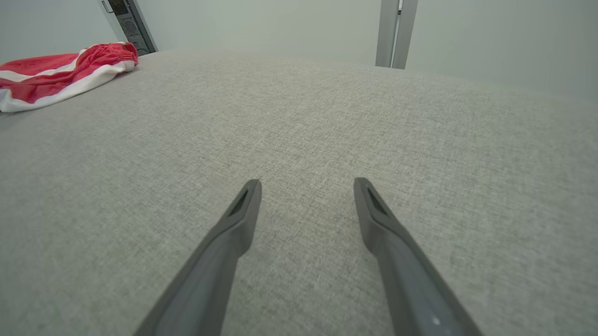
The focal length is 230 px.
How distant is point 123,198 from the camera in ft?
0.452

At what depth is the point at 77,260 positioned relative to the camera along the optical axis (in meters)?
0.112

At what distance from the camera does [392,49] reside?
54.6 centimetres

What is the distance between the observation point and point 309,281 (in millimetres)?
91

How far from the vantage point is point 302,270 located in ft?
0.309

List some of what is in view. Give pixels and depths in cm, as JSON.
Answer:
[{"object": "garment", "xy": [55, 79], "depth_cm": 33.8}]

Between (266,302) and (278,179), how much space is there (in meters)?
0.063

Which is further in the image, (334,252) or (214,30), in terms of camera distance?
(214,30)

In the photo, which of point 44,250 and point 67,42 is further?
point 67,42

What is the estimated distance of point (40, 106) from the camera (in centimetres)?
29.5

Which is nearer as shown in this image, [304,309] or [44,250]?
[304,309]

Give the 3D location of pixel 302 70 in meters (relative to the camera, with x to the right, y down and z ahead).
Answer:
(0.005, -0.110, 0.262)

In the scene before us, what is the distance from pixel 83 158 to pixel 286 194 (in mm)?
174

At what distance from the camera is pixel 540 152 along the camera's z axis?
0.422ft

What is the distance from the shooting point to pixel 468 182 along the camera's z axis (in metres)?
0.117

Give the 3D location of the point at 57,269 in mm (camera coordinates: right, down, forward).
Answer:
(-122, 52, 110)

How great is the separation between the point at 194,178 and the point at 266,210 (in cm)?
5.6

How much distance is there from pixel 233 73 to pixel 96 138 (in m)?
0.154
